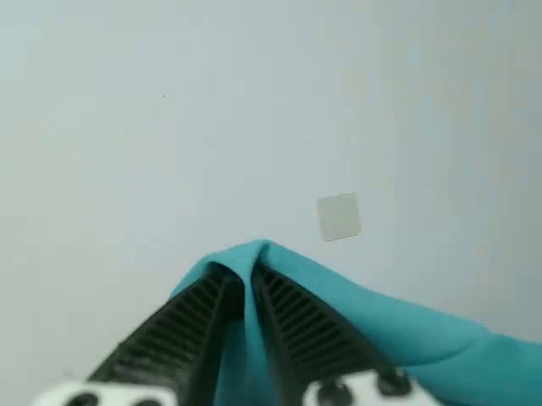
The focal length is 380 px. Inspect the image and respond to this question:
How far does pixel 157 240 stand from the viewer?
414mm

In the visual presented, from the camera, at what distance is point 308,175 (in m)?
0.455

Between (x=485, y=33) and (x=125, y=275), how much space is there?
559 millimetres

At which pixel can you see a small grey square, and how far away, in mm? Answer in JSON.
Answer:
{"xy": [339, 216], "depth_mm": 465}

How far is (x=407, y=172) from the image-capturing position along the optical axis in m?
0.495

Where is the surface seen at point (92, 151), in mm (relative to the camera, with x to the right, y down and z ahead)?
(-184, -54, 399)

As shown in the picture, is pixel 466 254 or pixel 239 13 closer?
pixel 239 13

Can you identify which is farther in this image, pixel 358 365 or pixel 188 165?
pixel 188 165

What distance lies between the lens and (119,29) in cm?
40.2

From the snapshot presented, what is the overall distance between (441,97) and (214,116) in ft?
0.992

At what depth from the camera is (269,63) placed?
1.455 ft

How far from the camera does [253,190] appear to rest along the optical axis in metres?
0.438

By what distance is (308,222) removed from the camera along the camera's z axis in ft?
1.493

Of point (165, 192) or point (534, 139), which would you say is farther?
point (534, 139)

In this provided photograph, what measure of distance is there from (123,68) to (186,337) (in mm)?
381

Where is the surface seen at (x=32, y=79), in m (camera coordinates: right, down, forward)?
(-0.239, -0.126, 0.386)

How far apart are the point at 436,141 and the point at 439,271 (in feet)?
0.569

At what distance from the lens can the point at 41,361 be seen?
388 mm
